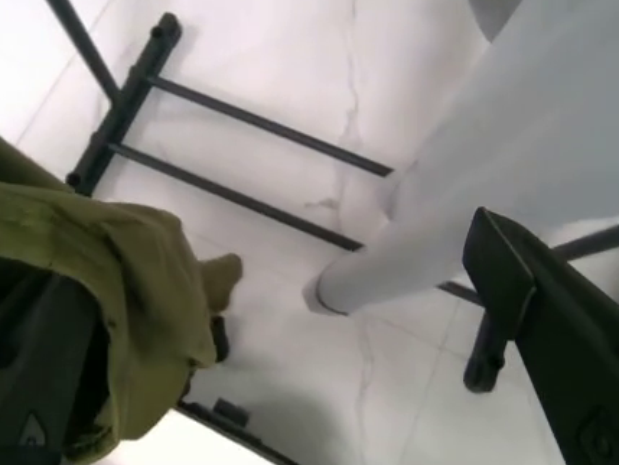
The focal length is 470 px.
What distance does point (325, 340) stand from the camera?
737mm

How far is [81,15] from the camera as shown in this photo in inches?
33.08

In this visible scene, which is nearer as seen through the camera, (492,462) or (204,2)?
(492,462)

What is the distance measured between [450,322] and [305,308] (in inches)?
9.11

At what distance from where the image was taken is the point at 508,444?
2.385 feet

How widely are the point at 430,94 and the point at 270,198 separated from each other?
0.34m

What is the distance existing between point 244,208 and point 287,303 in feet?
0.57

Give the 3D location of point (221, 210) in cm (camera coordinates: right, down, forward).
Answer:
(-15.0, -3.8, 77.1)

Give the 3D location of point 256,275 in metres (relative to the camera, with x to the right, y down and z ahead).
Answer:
(-0.089, 0.069, 0.750)

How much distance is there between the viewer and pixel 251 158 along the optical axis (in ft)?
2.60

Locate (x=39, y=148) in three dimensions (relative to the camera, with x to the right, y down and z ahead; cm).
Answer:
(-47.6, -15.0, 76.9)

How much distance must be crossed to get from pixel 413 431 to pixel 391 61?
627mm

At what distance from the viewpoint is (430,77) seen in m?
0.86

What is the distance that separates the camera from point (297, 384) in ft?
2.36

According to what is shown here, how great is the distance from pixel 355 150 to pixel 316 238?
16.9 centimetres

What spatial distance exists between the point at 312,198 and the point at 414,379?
327mm

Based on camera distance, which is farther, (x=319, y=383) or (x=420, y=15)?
(x=420, y=15)

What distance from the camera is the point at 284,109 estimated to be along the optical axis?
2.694 ft

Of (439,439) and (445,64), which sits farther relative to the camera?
(445,64)

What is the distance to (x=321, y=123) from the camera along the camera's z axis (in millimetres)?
820

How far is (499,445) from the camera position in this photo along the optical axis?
0.72 meters
